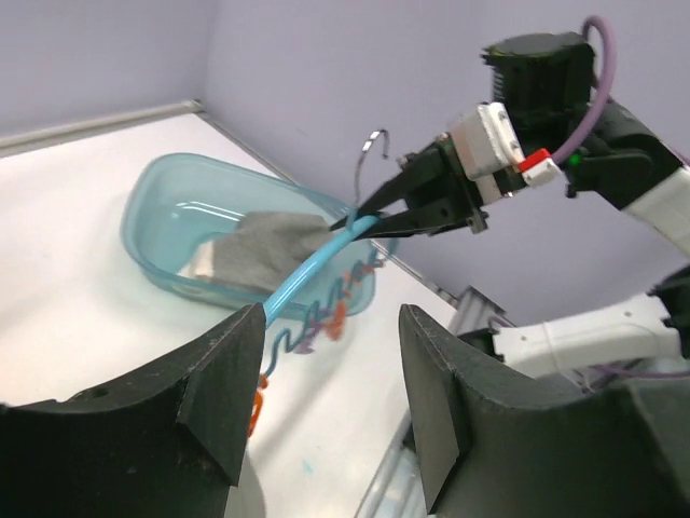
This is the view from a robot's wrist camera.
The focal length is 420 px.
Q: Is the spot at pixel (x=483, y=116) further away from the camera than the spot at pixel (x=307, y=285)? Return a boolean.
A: False
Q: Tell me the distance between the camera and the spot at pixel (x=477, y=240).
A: Approx. 83.5 cm.
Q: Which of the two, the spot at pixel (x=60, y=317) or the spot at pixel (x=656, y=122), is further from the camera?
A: The spot at pixel (x=656, y=122).
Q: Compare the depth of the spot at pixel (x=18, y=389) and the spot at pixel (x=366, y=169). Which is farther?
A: The spot at pixel (x=366, y=169).
